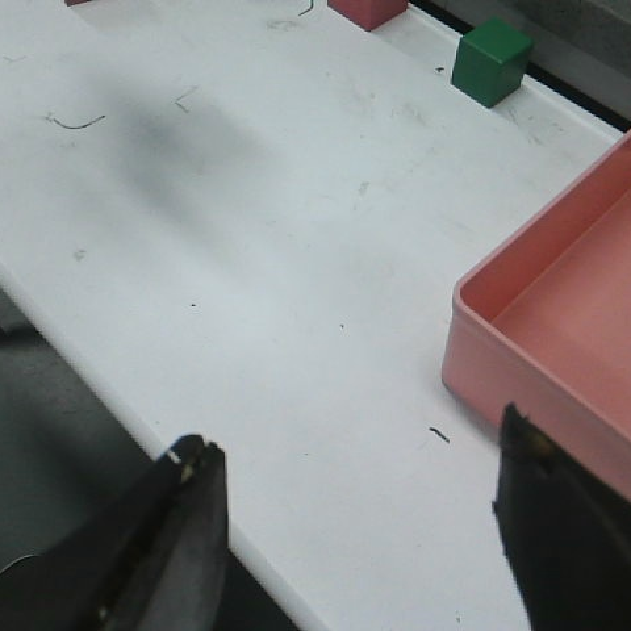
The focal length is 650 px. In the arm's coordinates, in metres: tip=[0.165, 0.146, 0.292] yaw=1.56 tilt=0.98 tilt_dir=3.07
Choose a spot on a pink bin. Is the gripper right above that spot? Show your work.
Pink bin: at (617, 318)
Where the gripper would land: below the image
Gap right in the image ≈ 0.214 m
Gap up in the image ≈ 0.220 m
Image right, in the arm's axes = (cos(yaw), sin(yaw)) = (cos(1.56), sin(1.56)) = (0.011, 1.000)
Image up, in the arm's axes = (-sin(yaw), cos(yaw)) = (-1.000, 0.011)
Move = gap right × image right + gap up × image up = 0.214 × (0.011, 1.000) + 0.220 × (-1.000, 0.011) = (-0.218, 0.216) m
New position = tip + move = (0.165, 0.146) + (-0.218, 0.216) = (-0.053, 0.362) m
Distance to move = √((-0.218)² + 0.216²) = 0.307 m
Lined up (within 0.02 m)? 0.307 ≥ 0.02, so no
